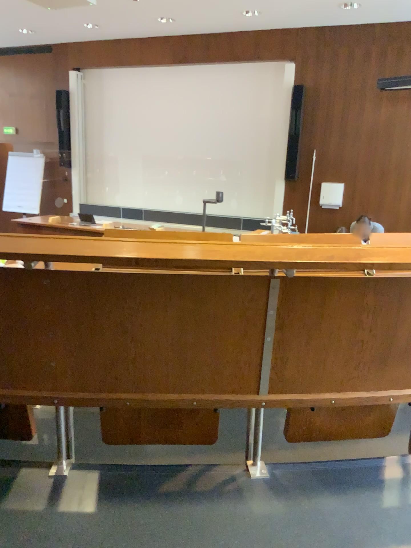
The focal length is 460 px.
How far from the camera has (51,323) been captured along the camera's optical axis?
53.7 inches

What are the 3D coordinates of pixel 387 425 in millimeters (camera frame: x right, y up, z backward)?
(711, -614, -1780)

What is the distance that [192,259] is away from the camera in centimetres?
118

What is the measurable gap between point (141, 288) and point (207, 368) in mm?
332

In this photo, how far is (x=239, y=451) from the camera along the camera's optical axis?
1.95m

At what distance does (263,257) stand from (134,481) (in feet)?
2.77

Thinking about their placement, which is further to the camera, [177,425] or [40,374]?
[177,425]

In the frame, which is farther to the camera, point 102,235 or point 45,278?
point 45,278

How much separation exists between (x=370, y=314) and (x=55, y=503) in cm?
110

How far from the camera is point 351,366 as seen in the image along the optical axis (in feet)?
4.86

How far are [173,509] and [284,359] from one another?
0.55 m

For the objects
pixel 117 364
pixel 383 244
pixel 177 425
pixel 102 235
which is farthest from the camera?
pixel 177 425

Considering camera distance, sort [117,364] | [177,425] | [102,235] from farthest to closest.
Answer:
[177,425] → [117,364] → [102,235]

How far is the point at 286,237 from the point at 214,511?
830 mm

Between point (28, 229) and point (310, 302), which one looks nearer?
point (28, 229)

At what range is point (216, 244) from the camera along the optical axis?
1231 mm

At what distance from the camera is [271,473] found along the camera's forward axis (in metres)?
1.51

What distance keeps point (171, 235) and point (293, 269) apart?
1.13 ft

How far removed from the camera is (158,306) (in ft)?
4.44

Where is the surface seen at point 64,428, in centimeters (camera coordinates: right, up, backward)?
(-51, -58, -165)

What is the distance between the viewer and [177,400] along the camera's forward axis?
4.74 ft

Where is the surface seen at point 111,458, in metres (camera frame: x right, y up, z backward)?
(-0.36, -0.73, -1.75)

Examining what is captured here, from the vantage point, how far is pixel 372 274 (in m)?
1.24
